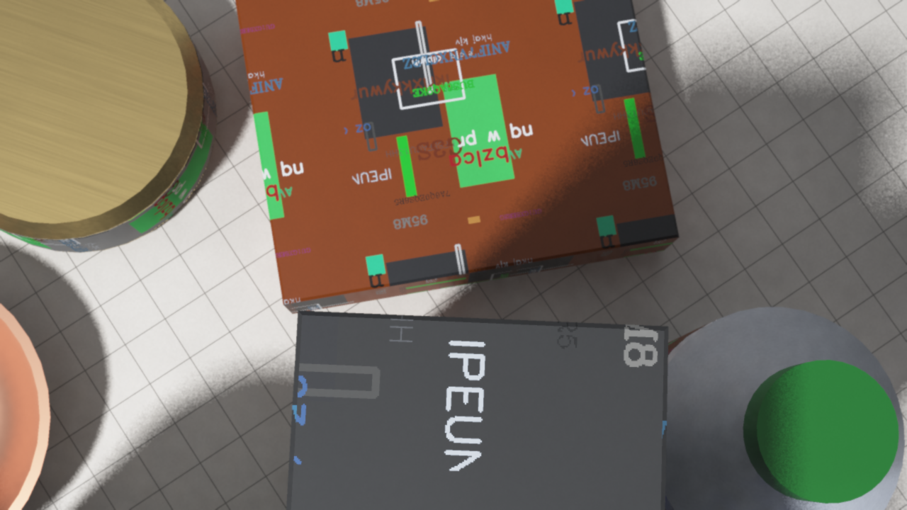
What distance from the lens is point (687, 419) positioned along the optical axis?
0.324 metres

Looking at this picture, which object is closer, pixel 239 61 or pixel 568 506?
pixel 568 506

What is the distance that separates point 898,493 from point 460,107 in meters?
0.181

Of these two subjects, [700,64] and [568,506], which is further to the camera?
[700,64]

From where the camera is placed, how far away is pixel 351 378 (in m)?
0.215

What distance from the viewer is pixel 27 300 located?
43.5cm

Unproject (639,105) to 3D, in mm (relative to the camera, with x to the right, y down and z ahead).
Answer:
(56, -45, 418)

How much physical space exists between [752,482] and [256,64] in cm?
19.8

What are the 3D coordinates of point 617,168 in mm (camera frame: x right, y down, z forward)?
(49, -26, 415)

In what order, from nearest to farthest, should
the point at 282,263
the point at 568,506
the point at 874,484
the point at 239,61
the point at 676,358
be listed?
the point at 568,506 → the point at 874,484 → the point at 676,358 → the point at 282,263 → the point at 239,61

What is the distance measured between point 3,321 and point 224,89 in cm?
10.1

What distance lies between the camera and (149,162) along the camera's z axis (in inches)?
16.01

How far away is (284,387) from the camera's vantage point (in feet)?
1.420

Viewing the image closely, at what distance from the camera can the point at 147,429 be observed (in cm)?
43.0

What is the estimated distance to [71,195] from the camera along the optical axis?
40.5 cm

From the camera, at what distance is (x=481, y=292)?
438mm

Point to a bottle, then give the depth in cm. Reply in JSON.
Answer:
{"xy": [779, 417], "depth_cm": 29.2}

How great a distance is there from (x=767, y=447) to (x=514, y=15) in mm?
178
